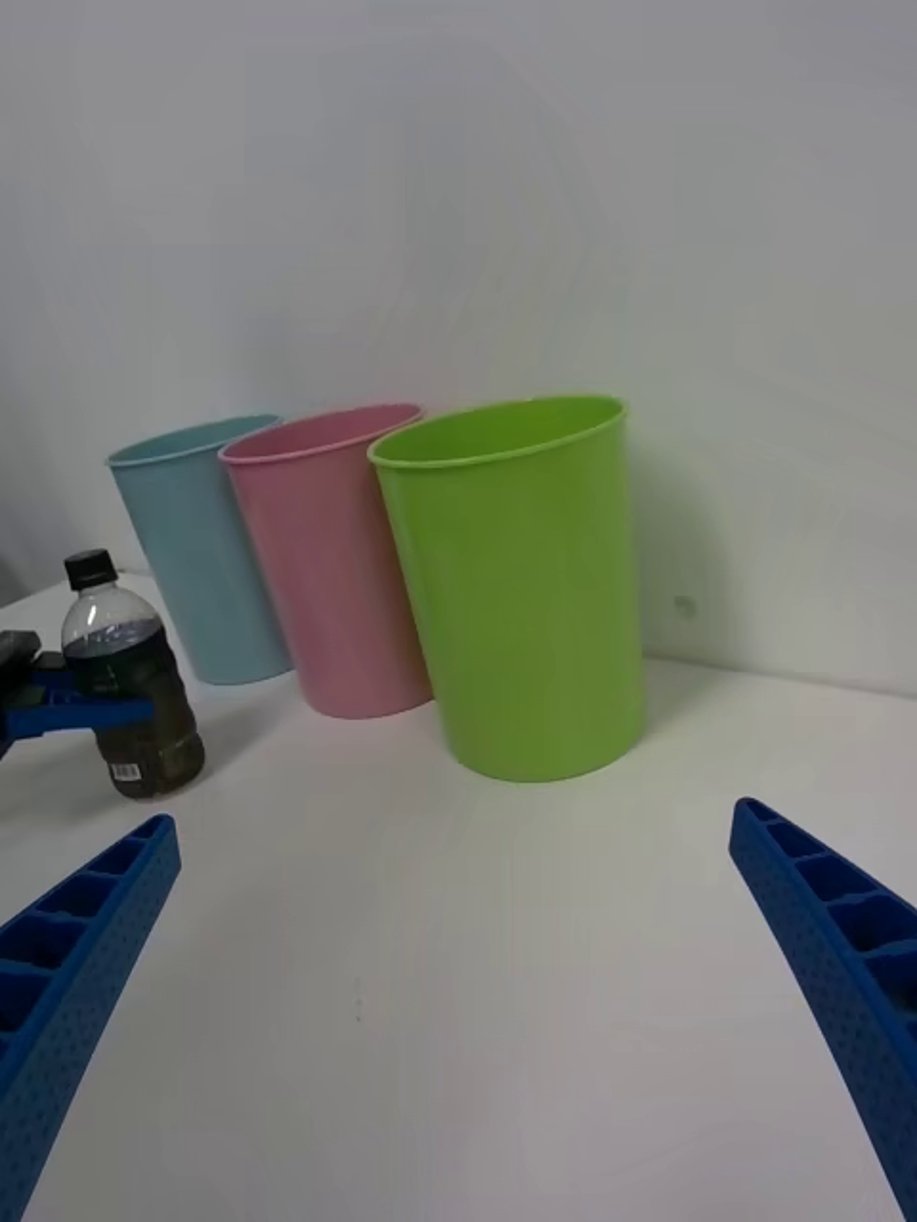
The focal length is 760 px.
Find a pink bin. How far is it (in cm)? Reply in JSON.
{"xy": [314, 510], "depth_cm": 53.5}
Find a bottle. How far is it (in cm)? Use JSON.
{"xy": [106, 638], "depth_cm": 50.8}
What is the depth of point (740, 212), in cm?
44.1
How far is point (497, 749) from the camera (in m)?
0.500
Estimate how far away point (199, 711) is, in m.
0.688
